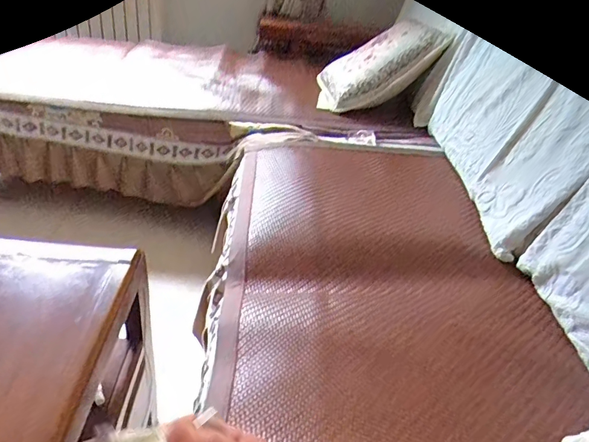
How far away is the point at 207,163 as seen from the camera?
1597 mm

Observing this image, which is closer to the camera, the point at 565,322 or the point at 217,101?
the point at 565,322

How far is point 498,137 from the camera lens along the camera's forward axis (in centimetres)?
110.1

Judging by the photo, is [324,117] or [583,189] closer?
[583,189]

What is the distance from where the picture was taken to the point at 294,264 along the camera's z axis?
0.944 m

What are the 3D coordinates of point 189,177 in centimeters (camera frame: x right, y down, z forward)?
(-36.7, -15.3, 161.9)

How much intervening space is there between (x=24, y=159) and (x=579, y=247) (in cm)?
172.5

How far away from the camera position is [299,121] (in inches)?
63.89

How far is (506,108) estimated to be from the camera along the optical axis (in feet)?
3.662

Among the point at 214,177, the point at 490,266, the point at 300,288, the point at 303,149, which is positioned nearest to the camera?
the point at 300,288

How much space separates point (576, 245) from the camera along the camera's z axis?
845mm

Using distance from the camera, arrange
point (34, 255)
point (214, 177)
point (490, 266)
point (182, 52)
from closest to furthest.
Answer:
point (34, 255)
point (490, 266)
point (214, 177)
point (182, 52)

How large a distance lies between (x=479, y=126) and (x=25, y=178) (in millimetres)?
1576

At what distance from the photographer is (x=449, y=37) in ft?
5.148

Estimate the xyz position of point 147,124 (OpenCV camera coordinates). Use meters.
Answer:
(-0.502, -0.331, 1.577)

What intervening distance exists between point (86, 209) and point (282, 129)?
84.3cm

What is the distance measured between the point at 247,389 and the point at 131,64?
1.771 metres

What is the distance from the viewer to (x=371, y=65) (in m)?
1.705

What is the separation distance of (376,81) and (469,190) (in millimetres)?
598

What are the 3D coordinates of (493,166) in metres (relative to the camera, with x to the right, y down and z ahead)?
(0.507, -0.137, 1.173)

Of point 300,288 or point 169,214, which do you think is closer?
point 300,288

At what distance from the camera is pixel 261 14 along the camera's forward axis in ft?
8.083

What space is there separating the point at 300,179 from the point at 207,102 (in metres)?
0.685
